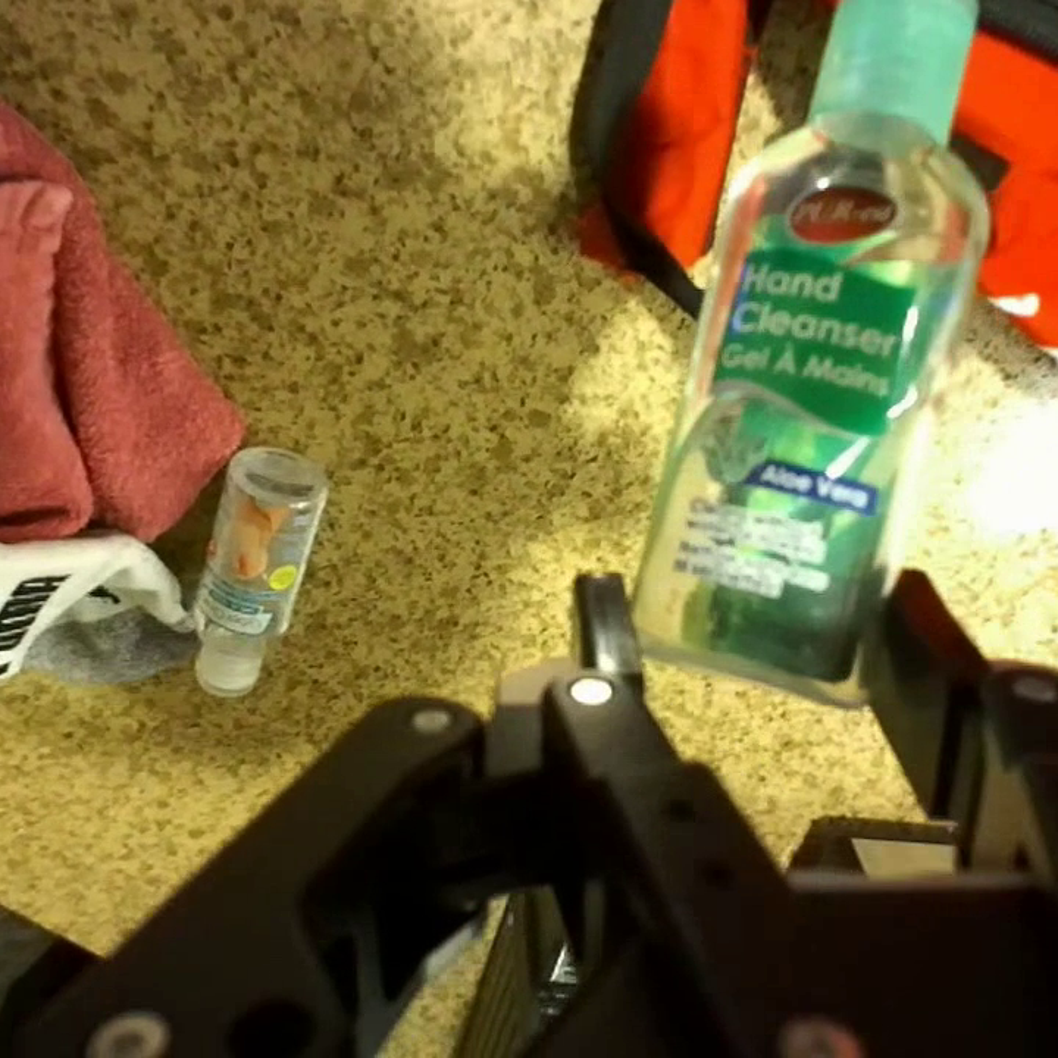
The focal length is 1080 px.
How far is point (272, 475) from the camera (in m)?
0.374
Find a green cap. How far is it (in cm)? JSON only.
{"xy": [895, 56], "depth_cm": 15.5}
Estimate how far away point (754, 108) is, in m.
0.343
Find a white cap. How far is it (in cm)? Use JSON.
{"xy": [229, 663], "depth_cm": 40.3}
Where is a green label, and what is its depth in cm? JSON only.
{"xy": [817, 332], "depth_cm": 14.8}
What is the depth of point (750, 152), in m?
0.350
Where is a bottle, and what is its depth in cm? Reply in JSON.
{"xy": [855, 215], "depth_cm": 14.7}
